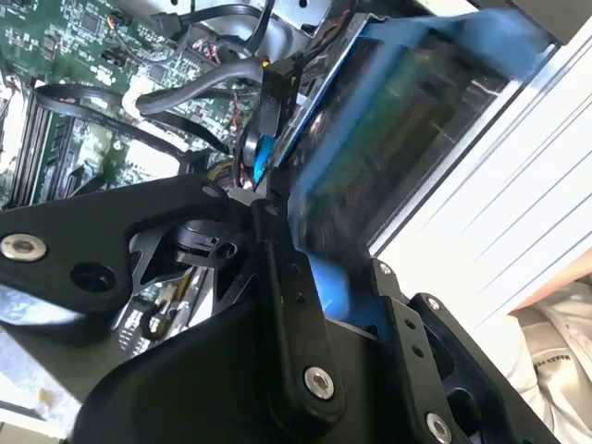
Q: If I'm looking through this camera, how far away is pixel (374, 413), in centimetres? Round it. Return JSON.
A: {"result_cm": 7}
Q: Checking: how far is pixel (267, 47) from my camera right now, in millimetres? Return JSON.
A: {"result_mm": 300}
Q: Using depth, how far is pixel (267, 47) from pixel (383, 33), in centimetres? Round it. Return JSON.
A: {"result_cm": 16}
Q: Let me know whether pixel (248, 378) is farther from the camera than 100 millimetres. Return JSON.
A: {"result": false}
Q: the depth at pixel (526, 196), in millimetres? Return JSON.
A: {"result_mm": 371}
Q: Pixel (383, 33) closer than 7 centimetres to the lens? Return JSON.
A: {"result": false}
